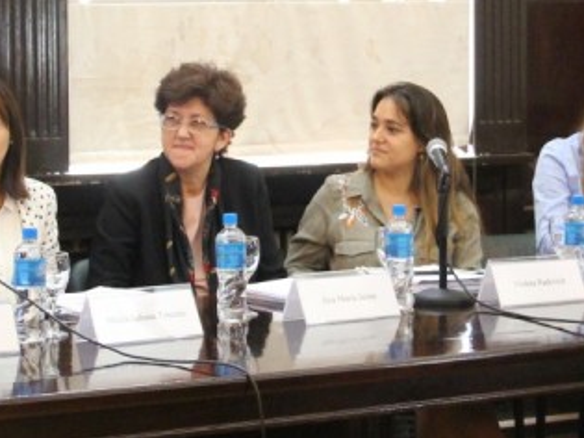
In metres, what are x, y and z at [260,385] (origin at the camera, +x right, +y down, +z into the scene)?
(-0.05, 0.26, 2.84)

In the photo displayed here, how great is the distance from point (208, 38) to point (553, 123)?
4.29 feet

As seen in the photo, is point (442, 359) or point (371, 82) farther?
point (371, 82)

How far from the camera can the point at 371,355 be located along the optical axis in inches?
119

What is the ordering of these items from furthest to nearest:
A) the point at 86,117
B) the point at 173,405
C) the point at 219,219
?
the point at 86,117, the point at 219,219, the point at 173,405

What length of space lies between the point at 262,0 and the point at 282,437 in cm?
253

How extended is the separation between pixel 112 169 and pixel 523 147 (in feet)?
4.77

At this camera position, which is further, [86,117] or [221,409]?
[86,117]

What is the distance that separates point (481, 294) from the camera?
3645mm

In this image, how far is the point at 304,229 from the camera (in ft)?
14.2

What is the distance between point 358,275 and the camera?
3498 millimetres

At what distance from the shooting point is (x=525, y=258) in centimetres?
366

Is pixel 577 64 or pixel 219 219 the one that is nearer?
pixel 219 219

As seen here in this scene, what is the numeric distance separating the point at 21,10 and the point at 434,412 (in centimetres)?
178

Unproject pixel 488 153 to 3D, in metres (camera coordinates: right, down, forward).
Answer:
(0.64, -0.21, 5.91)

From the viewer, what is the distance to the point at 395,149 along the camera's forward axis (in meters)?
4.29

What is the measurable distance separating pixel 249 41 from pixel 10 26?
0.85 meters

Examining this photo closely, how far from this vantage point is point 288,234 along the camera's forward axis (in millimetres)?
5606

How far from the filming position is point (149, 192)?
162 inches

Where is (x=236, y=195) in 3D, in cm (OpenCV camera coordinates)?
(-13, -5, 423)

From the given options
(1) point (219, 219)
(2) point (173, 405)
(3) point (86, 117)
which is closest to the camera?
(2) point (173, 405)

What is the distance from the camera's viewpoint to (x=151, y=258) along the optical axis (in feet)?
13.5

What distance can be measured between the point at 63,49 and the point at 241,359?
2.37 m
